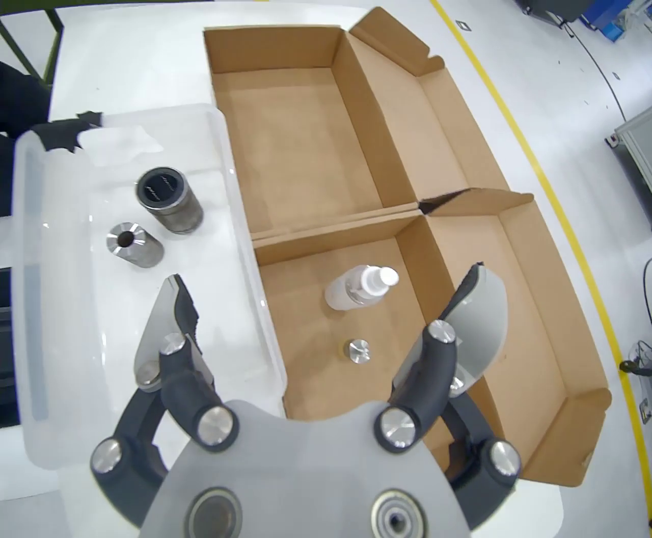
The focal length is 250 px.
Input: Looking at this photo, what's the depth of the spot at pixel (377,68)? Answer in mm.
Output: 369
Input: Looking at this photo, what's the depth of the cylinder cap at pixel (160,186)? Answer in mm.
Output: 255
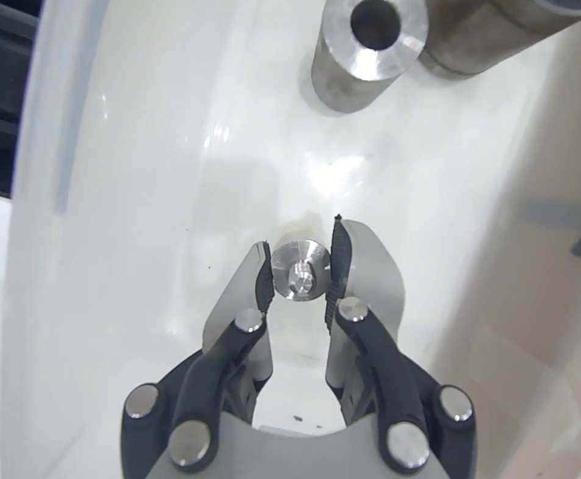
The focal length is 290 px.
Input: Looking at this photo, what's the depth of the spot at pixel (512,124)? Answer in mm.
Output: 148
Input: Looking at this photo, what's the depth of the spot at pixel (300,79)? Answer in mm.
Output: 148
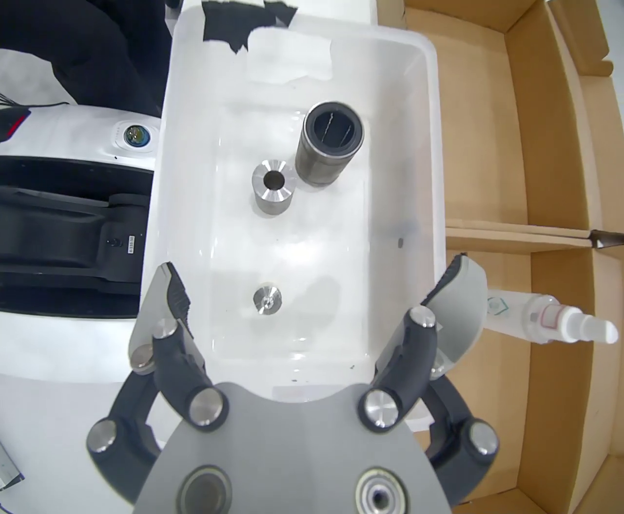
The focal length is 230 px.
Input: Looking at this photo, what's the depth of the spot at pixel (246,316)? Answer in mm.
Output: 236
Input: Looking at this photo, what's the depth of the spot at pixel (523,194)? Answer in mm.
Output: 282
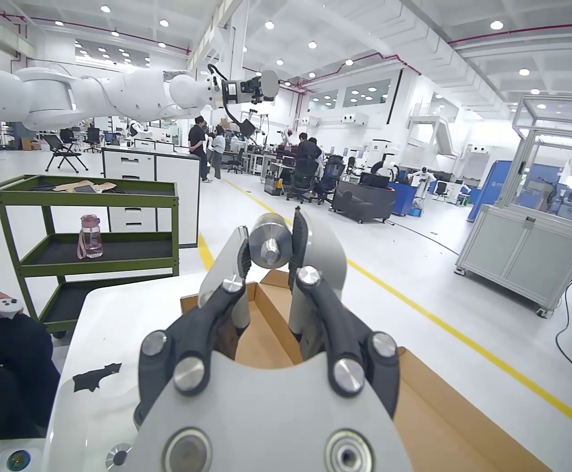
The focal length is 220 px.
Input: Looking at this photo, what's the depth of the spot at pixel (119,18)? Answer in mm.
Output: 4114
Input: Looking at this photo, what's the depth of the spot at pixel (358,312)? Answer in mm.
Output: 1447
